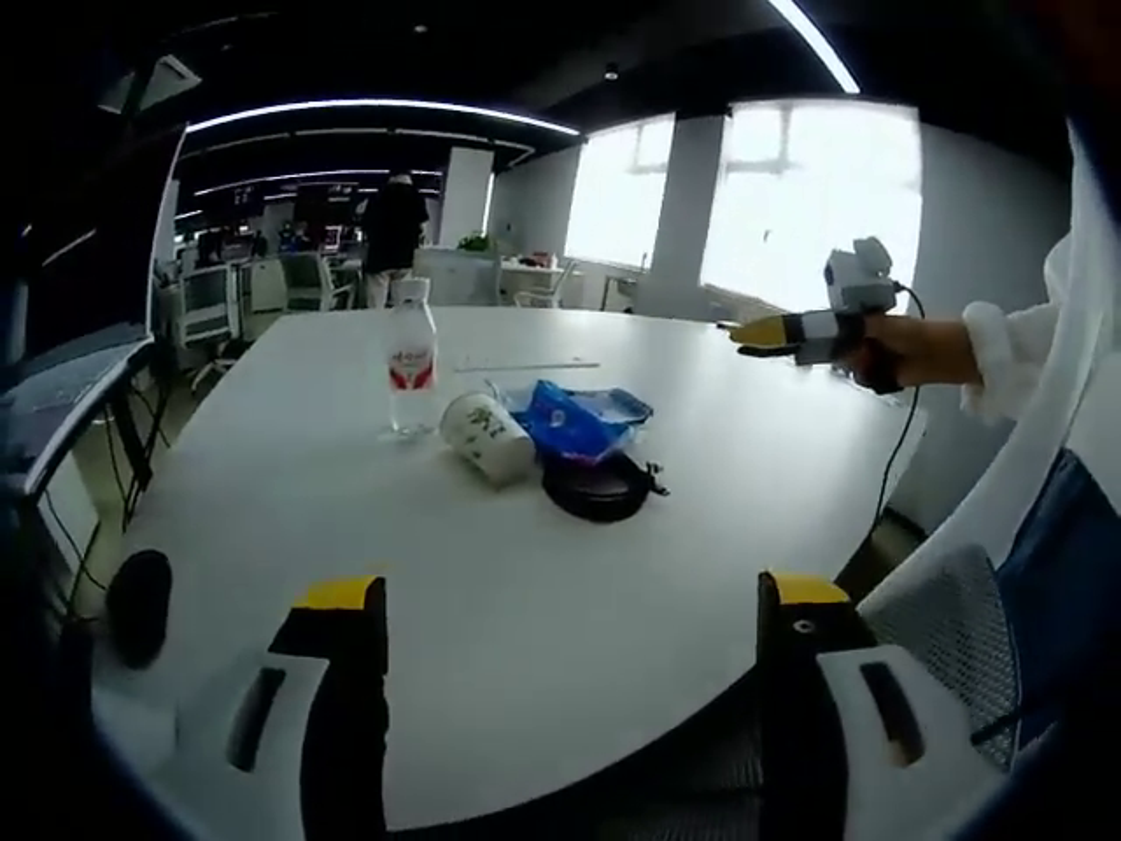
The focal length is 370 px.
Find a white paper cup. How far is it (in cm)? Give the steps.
Location: (480, 430)
Opposite edges: (452, 402), (525, 475)
Size in pixels = sqrt((525 - 452)^2 + (475 - 402)^2) = 103 px
Real size: about 10.2 cm
Distance = focal length * real size / size in pixels = 370 * 10.2 / 103 = 36.6 cm
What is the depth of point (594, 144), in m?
3.761
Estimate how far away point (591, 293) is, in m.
3.960
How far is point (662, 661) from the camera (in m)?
0.196
